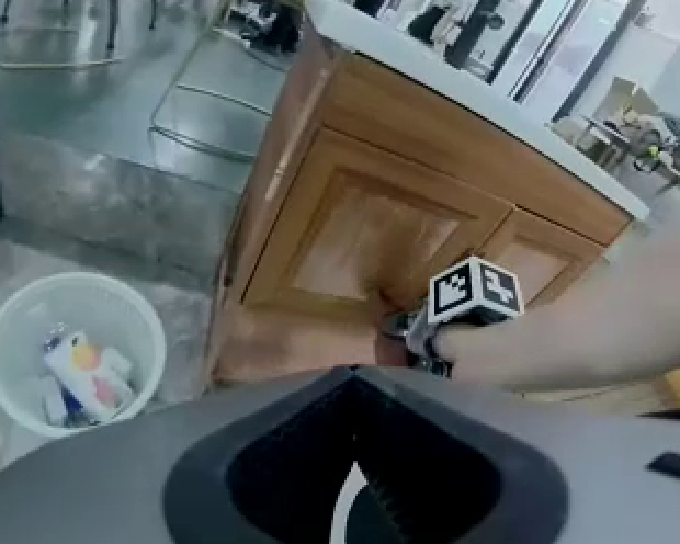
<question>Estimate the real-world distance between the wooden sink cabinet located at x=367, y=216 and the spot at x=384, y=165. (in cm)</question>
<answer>My estimate is 6.9 centimeters.</answer>
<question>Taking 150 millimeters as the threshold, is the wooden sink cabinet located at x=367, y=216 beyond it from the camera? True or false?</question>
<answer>true</answer>
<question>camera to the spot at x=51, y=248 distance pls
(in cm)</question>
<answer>That's 73.3 centimeters.</answer>
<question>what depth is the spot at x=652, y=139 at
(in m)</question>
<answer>1.403 meters, roughly.</answer>
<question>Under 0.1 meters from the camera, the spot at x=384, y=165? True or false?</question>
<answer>false</answer>
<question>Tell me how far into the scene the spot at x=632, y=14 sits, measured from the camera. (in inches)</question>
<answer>Somewhere near 81.7 inches.</answer>
